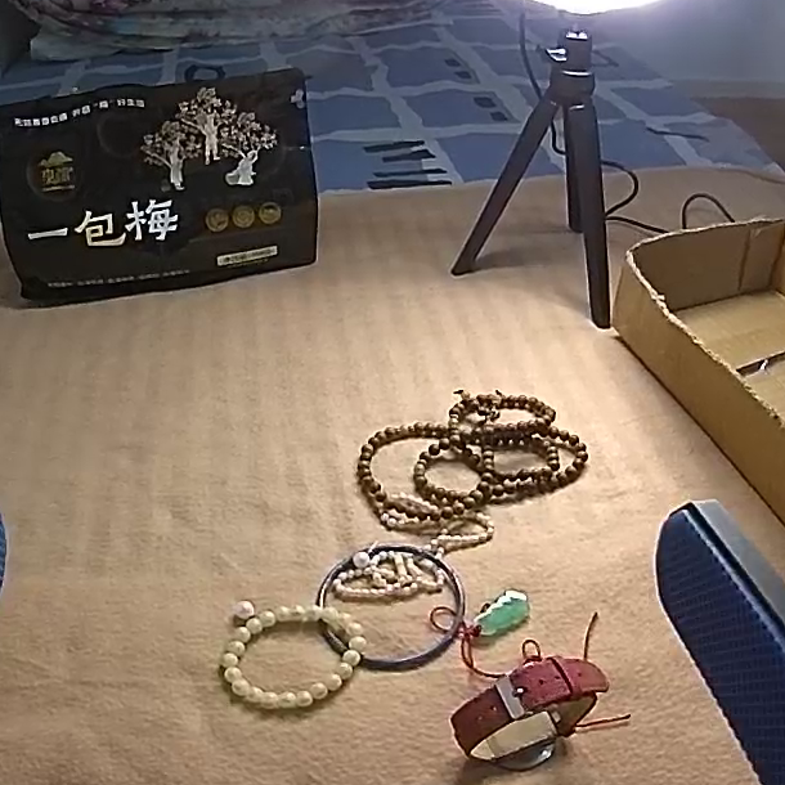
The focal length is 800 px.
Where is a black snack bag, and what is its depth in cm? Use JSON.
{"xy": [156, 188], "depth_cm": 56.6}
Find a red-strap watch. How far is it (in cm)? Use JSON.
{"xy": [523, 709], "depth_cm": 25.3}
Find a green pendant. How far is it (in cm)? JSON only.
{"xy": [507, 613], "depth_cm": 34.0}
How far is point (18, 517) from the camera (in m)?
0.40
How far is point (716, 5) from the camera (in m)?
1.75
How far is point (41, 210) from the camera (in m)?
0.55
